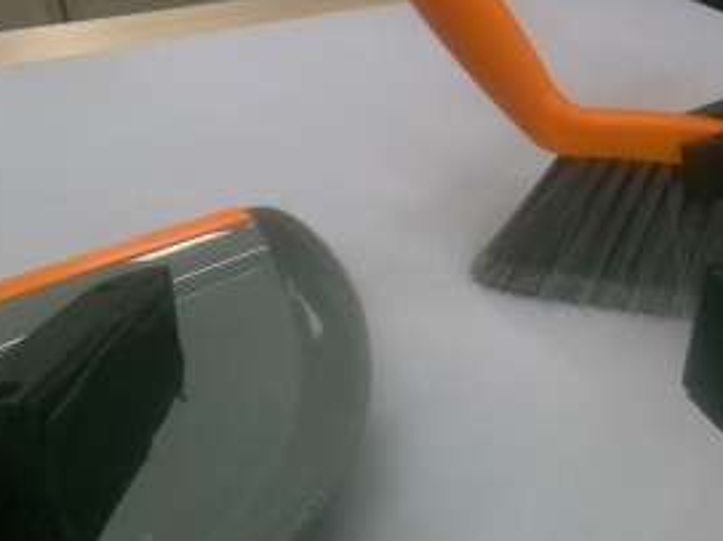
Looking at point (28, 171) and point (150, 33), what sits nearer the lens is point (28, 171).
From the camera's viewpoint, the closer of the brush @ (612, 185) and point (244, 35) is the brush @ (612, 185).
Of point (108, 25) and point (569, 435), the one farther from the camera is point (108, 25).
Point (641, 241) sits deeper in the scene than point (478, 57), by four centimetres.
The 3D distance between point (478, 57) and point (108, 25) comes to thirty-four centimetres.
